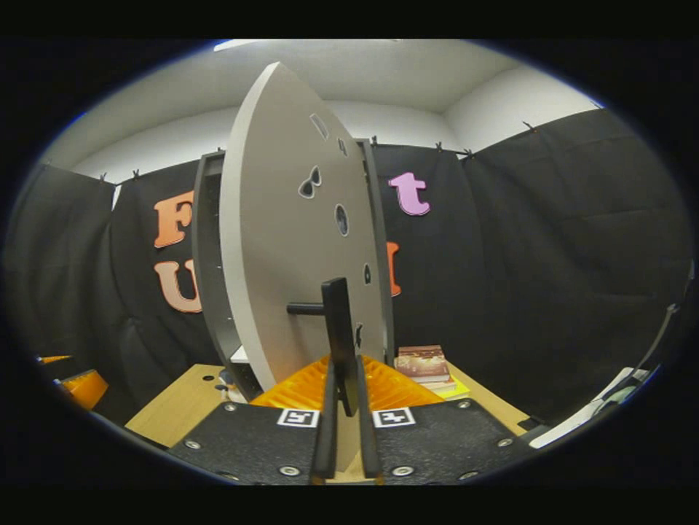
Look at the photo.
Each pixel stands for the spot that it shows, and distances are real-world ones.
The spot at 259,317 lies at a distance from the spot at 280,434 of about 1.9 inches.
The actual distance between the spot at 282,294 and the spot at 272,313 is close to 0.4 inches.
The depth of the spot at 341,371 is 3.9 inches.
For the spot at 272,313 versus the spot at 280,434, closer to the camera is the spot at 280,434.
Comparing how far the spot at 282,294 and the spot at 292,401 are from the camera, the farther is the spot at 282,294.
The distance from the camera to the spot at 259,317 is 3.1 inches.
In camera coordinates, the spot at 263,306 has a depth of 3.3 inches.
